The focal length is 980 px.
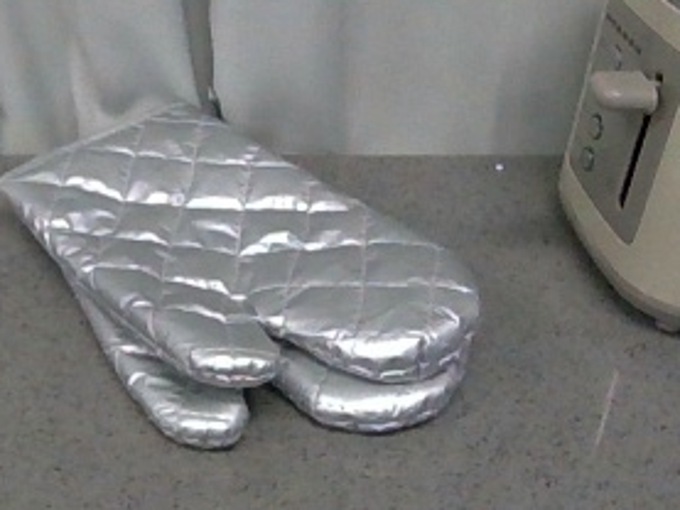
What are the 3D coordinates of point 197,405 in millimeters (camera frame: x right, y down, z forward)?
(-67, 70, 460)

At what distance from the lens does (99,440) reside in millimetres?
462

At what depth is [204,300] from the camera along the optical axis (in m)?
0.49

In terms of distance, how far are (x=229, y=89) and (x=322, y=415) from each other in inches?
9.93

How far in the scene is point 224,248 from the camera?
542 millimetres

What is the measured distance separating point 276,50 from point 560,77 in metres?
0.19

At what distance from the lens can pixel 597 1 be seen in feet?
2.02

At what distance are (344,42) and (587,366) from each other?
0.826 feet

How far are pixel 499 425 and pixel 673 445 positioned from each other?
0.270ft

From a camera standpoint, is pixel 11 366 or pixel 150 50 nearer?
pixel 11 366

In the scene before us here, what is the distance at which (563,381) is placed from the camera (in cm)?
52.1

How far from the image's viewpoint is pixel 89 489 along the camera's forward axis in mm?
439

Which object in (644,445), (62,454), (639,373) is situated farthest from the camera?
(639,373)

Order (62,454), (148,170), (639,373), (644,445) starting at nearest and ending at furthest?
1. (62,454)
2. (644,445)
3. (639,373)
4. (148,170)

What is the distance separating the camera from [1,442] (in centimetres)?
45.5

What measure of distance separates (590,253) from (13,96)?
382 millimetres

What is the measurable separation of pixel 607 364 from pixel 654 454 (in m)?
0.06

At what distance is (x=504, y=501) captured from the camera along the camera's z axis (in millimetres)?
454

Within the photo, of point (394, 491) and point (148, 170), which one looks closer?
point (394, 491)

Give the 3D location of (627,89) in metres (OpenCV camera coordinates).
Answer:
(0.140, -0.082, 0.489)

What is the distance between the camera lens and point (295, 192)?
0.57 meters

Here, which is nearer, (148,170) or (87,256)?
(87,256)

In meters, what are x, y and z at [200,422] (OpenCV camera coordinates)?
(-0.065, 0.077, 0.456)
